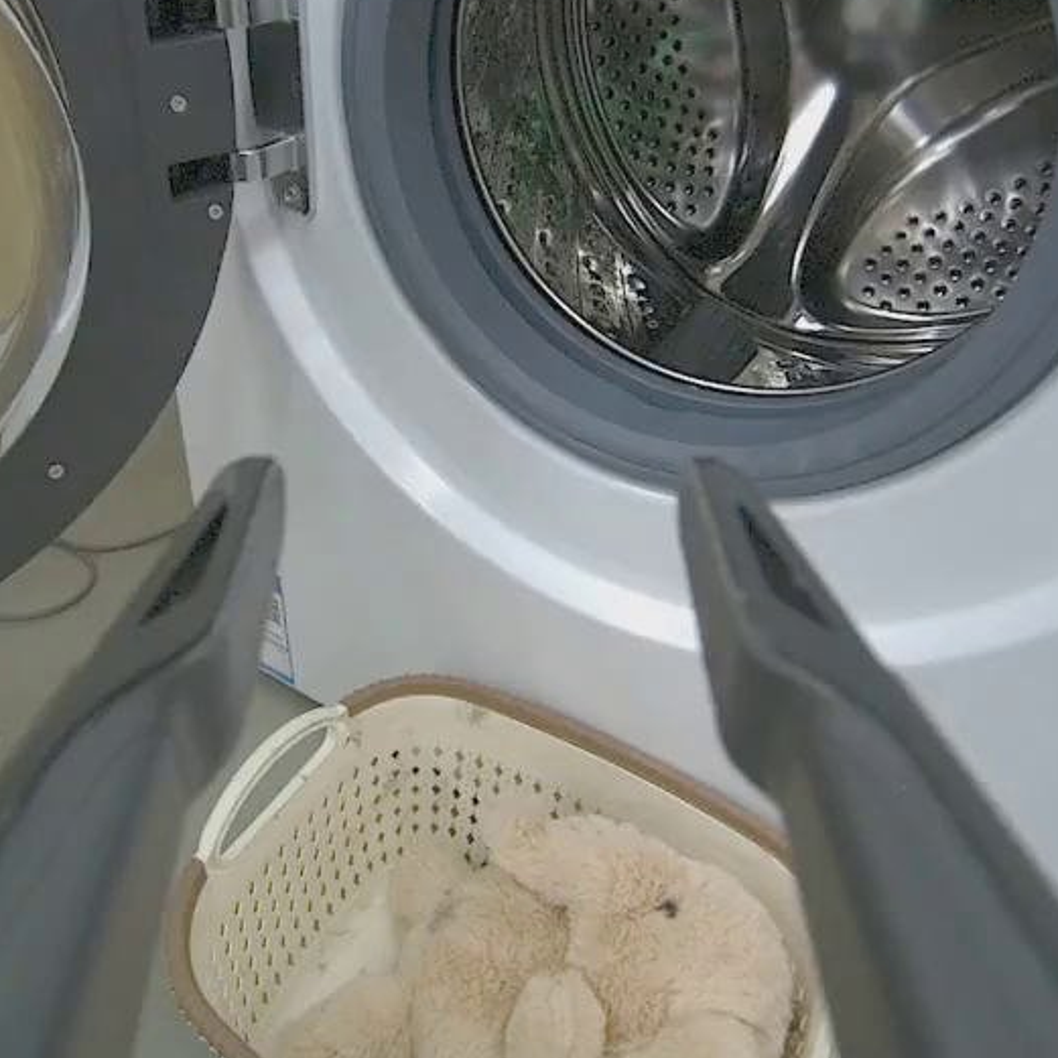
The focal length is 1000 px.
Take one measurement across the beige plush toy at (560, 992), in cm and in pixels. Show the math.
Real size ≈ 21.0 cm
Edge pixels: (366, 976), (789, 1011)
Size in pixels = √((789 − 366)² + (1011 − 976)²) = 424 px
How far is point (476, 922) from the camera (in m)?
0.510
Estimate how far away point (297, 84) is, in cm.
49.7
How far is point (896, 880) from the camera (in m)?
0.065
